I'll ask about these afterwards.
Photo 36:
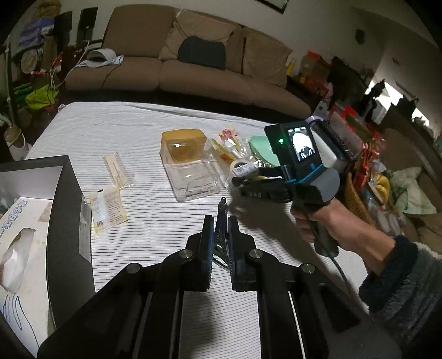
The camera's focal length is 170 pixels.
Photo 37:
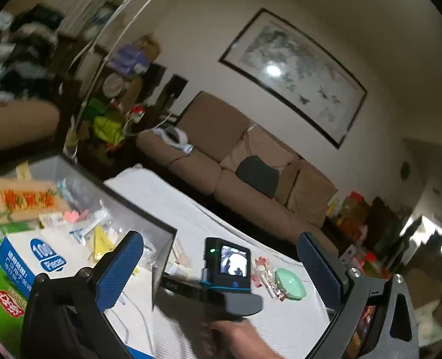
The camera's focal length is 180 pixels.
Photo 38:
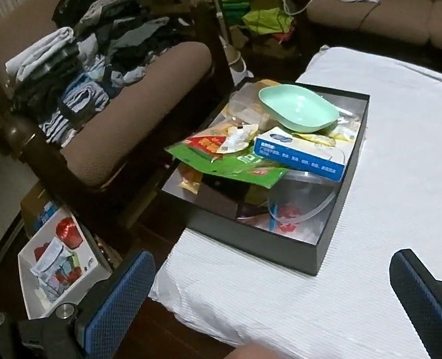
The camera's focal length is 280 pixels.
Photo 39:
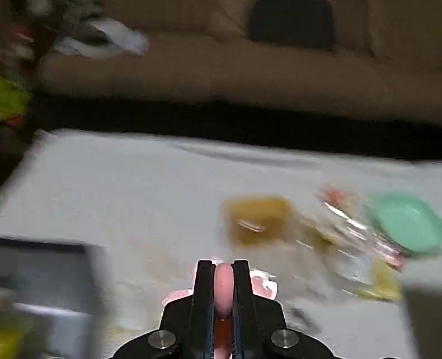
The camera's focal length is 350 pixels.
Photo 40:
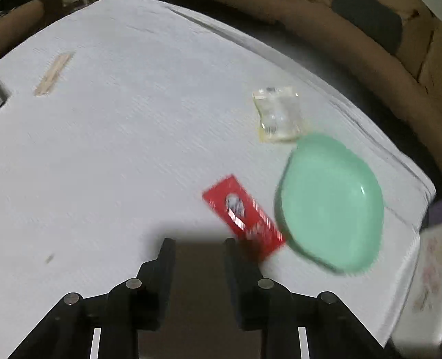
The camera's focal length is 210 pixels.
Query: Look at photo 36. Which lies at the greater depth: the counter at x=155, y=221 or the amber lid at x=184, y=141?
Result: The amber lid.
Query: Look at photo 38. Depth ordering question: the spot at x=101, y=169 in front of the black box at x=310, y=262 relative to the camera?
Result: No.
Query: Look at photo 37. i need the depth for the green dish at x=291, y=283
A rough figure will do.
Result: Approximately 533 millimeters.
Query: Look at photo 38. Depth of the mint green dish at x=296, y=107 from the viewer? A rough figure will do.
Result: Approximately 456 millimeters.
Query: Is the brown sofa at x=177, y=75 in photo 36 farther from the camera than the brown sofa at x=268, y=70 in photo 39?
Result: No.
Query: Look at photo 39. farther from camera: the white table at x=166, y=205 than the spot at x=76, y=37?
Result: No.
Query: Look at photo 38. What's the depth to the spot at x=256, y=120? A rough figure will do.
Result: Approximately 530 millimeters.
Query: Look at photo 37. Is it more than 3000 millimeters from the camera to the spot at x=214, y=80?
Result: No.
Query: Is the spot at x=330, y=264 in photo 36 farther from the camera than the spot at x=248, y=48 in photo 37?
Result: No.
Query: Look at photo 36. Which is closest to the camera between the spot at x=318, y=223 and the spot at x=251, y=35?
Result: The spot at x=318, y=223.
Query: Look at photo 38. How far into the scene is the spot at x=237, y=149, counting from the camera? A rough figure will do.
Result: Approximately 453 millimeters.
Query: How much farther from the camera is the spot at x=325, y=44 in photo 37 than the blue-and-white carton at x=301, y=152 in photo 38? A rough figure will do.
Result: 1192 millimeters.
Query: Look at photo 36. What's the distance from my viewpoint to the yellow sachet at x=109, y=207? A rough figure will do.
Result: Approximately 230 millimeters.
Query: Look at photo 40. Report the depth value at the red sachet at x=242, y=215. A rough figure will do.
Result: Approximately 167 millimeters.
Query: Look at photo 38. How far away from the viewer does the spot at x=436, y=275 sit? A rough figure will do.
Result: Approximately 340 millimeters.
